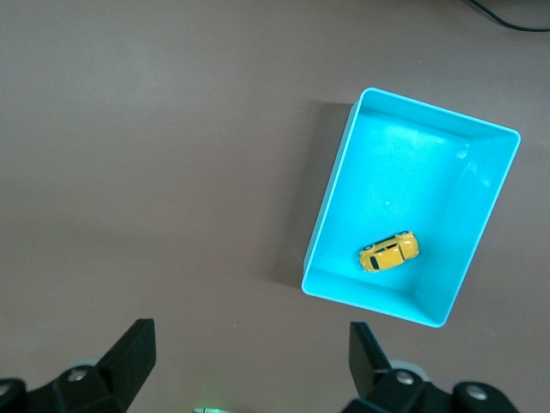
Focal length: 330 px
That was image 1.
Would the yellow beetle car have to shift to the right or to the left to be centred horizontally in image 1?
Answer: Left
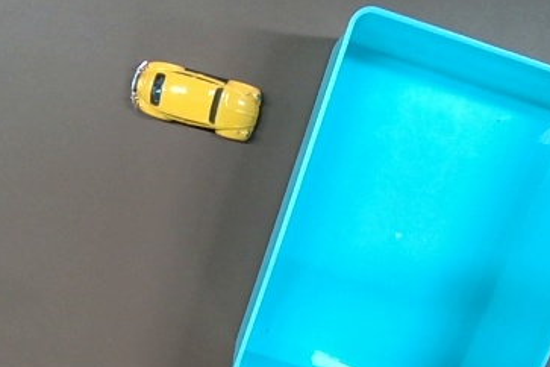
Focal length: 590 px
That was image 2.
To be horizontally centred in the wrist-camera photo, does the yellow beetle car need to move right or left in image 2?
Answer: Right
